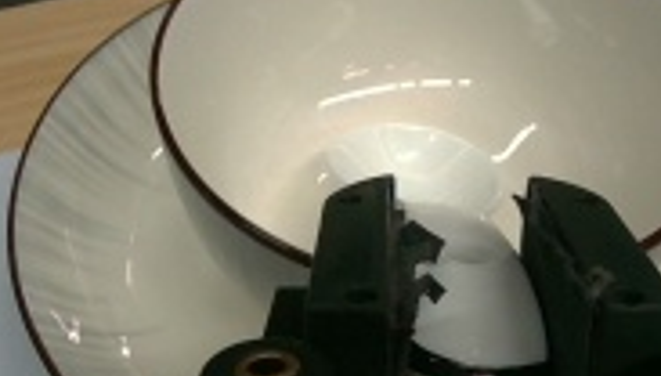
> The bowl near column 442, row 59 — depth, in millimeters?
203 mm
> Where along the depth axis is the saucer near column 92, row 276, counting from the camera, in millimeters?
186 mm
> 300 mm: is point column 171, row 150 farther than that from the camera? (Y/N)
N
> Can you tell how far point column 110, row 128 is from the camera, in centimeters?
20.9 cm
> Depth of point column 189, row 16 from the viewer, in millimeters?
166 mm
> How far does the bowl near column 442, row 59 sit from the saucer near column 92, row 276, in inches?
4.0 in
